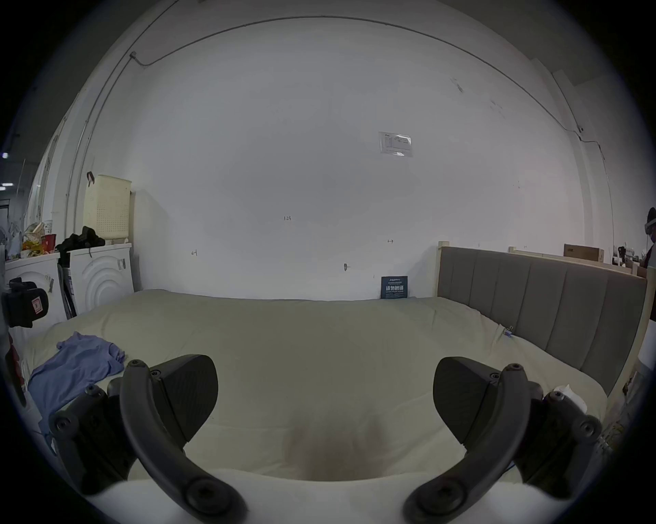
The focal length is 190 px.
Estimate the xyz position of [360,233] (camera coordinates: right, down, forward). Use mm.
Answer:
(188, -170, 1119)

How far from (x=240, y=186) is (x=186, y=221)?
1.517 feet

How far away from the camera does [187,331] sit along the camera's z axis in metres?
0.578

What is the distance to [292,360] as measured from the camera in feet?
1.640

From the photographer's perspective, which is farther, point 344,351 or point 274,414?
point 344,351

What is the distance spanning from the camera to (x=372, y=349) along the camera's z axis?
55.7 centimetres

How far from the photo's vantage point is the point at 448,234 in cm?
113.1

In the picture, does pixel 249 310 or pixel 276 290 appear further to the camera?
pixel 276 290

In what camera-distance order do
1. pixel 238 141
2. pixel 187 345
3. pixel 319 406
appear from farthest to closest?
pixel 238 141 > pixel 187 345 > pixel 319 406

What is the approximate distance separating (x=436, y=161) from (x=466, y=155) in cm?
31.6

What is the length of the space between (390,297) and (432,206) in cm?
64.9

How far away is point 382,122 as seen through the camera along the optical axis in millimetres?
1030

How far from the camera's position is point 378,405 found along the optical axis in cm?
32.9

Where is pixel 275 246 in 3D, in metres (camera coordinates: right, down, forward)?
(-0.306, -0.094, 1.105)

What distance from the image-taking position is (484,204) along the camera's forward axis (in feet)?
3.635

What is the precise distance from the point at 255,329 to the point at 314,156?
3.230 feet

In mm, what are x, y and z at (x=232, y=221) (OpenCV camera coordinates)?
(-582, -248, 1078)

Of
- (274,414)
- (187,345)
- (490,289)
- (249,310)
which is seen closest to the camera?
(274,414)

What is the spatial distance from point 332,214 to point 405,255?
510mm

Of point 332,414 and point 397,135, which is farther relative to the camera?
point 397,135

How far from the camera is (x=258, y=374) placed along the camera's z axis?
1.383 feet

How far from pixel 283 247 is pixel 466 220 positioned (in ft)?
4.105

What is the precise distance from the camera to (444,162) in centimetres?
107.3
